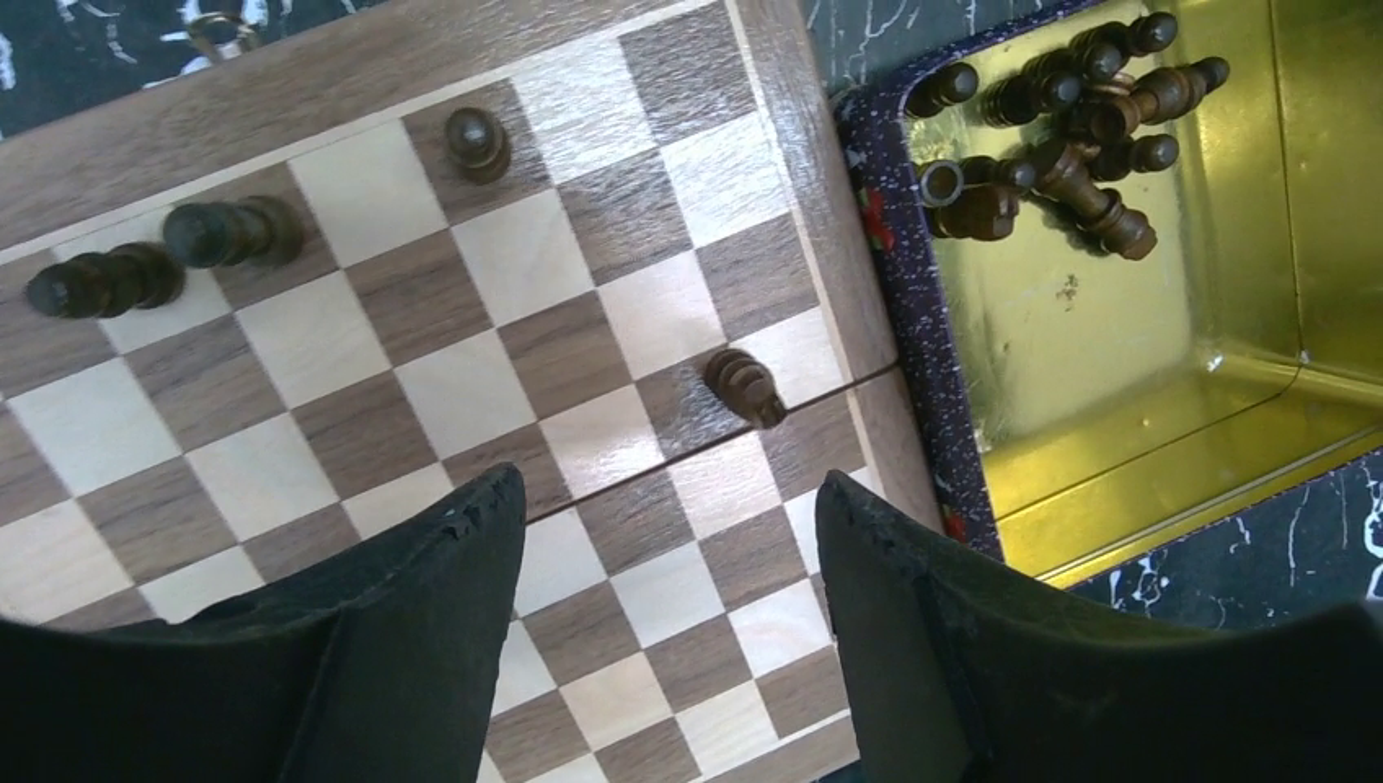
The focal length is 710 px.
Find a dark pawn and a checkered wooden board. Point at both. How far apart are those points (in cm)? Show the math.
Dark pawn: pixel (103, 284), depth: about 15.0 cm
Checkered wooden board: pixel (486, 327), depth: about 19.9 cm
Offset in the image plane: about 7.0 cm
Depth offset = 19.9 - 15.0 = 4.9 cm
Straight-line distance = sqrt(offset in the image plane^2 + depth offset^2) = sqrt(7.0^2 + 4.9^2) = 8.5 cm
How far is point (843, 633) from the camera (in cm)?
12.1
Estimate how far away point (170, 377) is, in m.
0.187
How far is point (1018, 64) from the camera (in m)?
0.230
